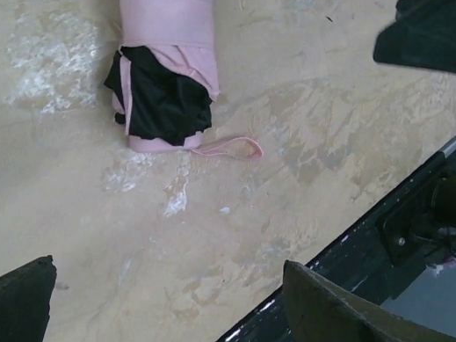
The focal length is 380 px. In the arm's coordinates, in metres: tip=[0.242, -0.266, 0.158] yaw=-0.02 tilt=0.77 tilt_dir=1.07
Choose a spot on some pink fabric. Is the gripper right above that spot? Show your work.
Pink fabric: pixel (166, 17)
Spot straight below the gripper: (92, 205)
Gap right in the image ≈ 0.036 m
Gap up in the image ≈ 0.121 m
Image right, in the arm's axes = (cos(yaw), sin(yaw)) = (cos(-0.02), sin(-0.02)) = (1.000, -0.020)
Image up, in the arm's axes = (-sin(yaw), cos(yaw)) = (0.020, 1.000)
Move = gap right × image right + gap up × image up = 0.036 × (1.000, -0.020) + 0.121 × (0.020, 1.000) = (0.038, 0.120) m
Target = tip + move = (0.242, -0.266) + (0.038, 0.120) = (0.280, -0.146) m
Length of the move = √(0.038² + 0.120²) = 0.126 m
Lined up (within 0.02 m)? 0.126 ≥ 0.02, so no
